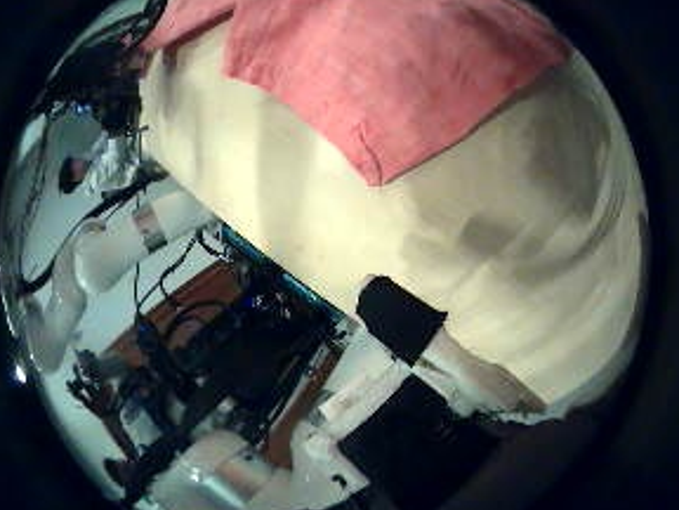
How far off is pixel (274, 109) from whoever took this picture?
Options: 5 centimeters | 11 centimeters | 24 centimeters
11 centimeters

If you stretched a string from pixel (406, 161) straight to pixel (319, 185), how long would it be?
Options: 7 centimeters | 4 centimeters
7 centimeters

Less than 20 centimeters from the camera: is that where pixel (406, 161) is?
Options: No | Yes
Yes

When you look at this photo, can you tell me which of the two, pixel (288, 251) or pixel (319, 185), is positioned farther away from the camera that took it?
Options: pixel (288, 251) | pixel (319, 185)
pixel (288, 251)

